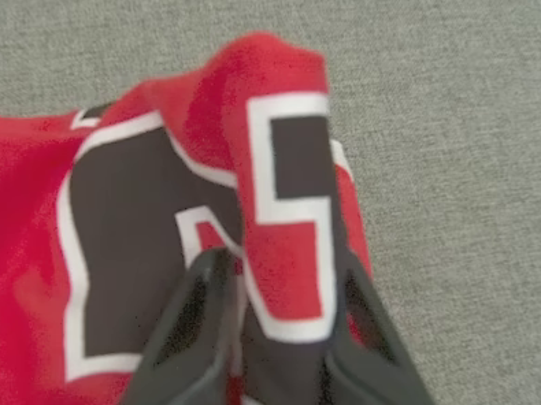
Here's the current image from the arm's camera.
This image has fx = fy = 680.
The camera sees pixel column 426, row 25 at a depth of 22.5 cm.
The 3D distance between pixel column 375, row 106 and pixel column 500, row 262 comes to 5.9 cm.
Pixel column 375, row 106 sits 21.0 cm from the camera.
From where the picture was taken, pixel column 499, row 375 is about 18.7 cm away.
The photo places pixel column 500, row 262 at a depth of 20.0 cm.
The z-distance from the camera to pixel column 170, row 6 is 20.8 cm.
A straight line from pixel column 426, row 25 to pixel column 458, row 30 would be 1.0 cm long.
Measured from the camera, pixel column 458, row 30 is 22.5 cm away.
